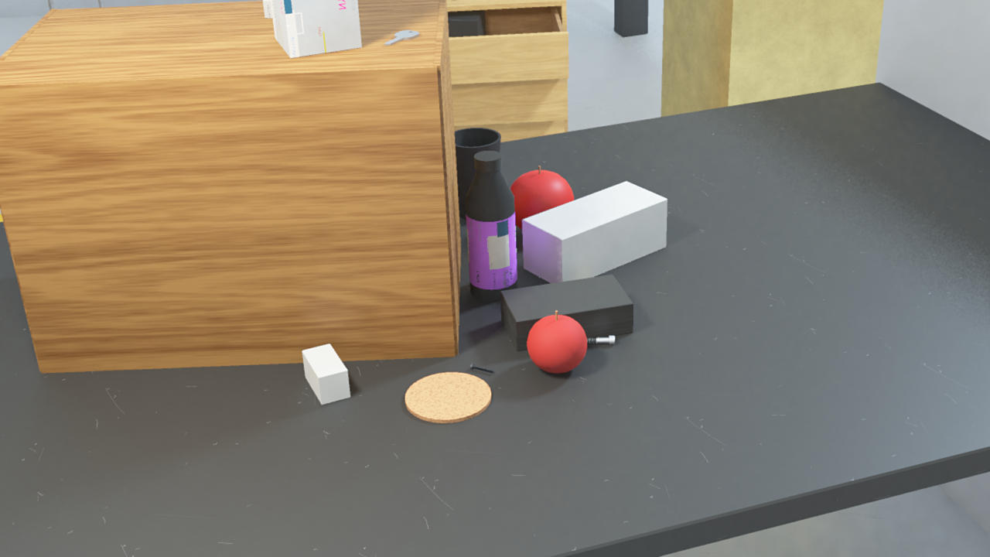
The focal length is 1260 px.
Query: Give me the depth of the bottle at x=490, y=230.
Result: 1.39 m
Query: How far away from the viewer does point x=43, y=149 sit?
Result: 1.22 m
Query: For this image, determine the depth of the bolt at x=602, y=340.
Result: 1.33 m
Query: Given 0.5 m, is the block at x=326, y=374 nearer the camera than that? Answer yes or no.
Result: No
